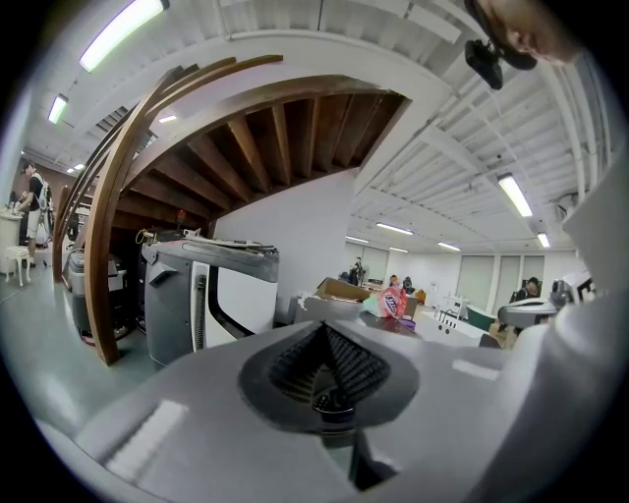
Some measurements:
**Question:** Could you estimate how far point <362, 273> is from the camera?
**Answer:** 19.1 ft.

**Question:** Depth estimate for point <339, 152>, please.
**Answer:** 5.2 ft.

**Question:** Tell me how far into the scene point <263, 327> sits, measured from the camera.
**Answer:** 2.1 ft.

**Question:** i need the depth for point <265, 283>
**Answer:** 2.1 ft.

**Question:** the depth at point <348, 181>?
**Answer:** 6.4 ft.

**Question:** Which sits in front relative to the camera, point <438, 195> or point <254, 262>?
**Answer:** Point <254, 262>.

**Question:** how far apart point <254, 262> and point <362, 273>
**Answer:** 18.6 ft.

